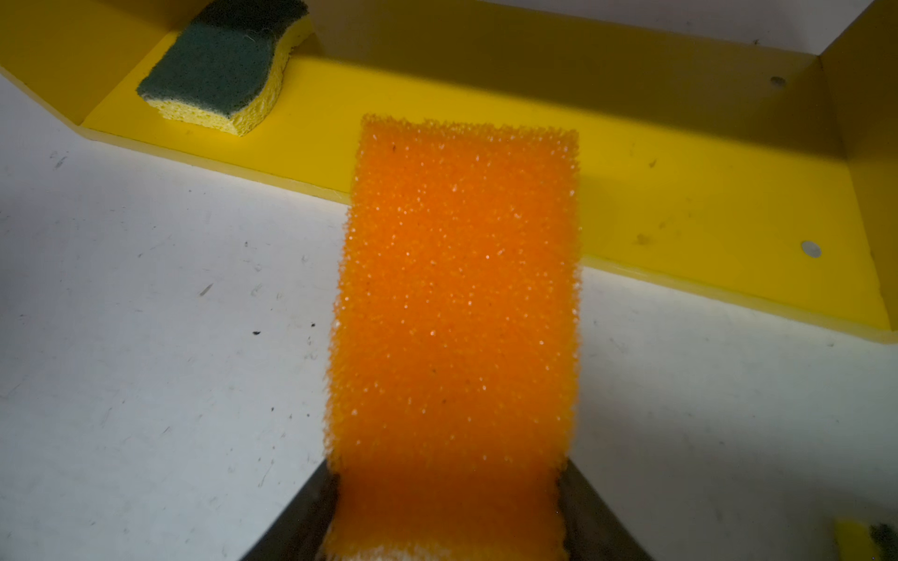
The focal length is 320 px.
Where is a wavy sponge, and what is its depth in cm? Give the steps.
Pixel: (213, 82)
Edge pixels: (190, 24), (278, 96)
Apparent size = √((278 − 190)² + (96 − 24)²) = 114 px
Physical size ≈ 7.5 cm
Distance from the camera = focal length × physical size / apparent size = 320 × 7.5 / 114 = 21.1 cm
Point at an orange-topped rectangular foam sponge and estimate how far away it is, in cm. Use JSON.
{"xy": [453, 372], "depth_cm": 7.8}
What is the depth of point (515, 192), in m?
0.089
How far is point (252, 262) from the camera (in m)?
0.186
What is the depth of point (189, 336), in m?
0.170
